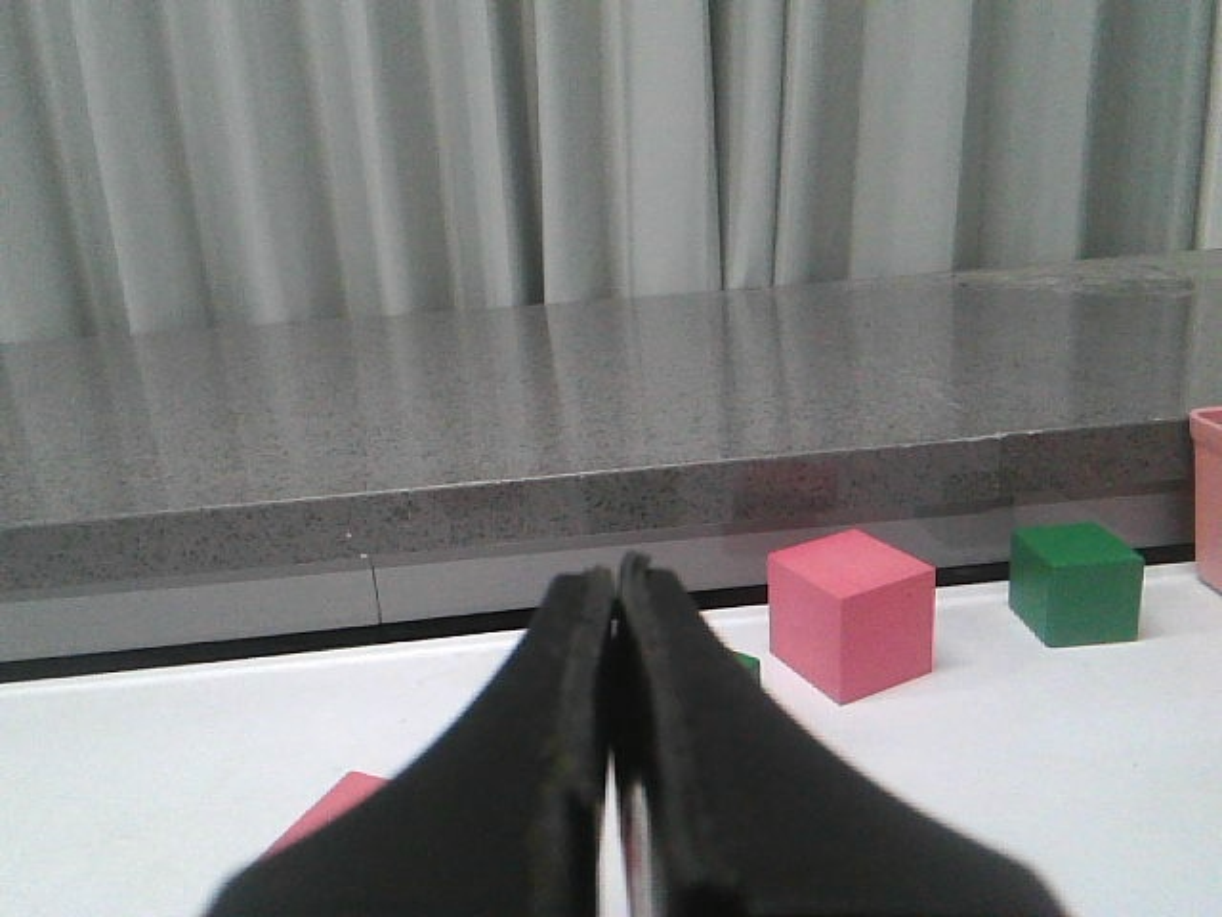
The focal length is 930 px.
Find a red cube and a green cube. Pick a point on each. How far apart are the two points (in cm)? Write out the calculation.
Red cube: pixel (850, 619), depth ≈ 45.4 cm
Green cube: pixel (1075, 577), depth ≈ 49.0 cm
Difference in the image plane ≈ 12.6 cm
Depth difference = 49.0 − 45.4 = 3.6 cm
Straight-line distance = √(difference in the image plane² + depth difference²) = √(12.6² + 3.6²) = 13.1 cm
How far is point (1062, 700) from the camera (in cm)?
46.0
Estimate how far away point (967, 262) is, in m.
1.219
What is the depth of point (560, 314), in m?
1.085
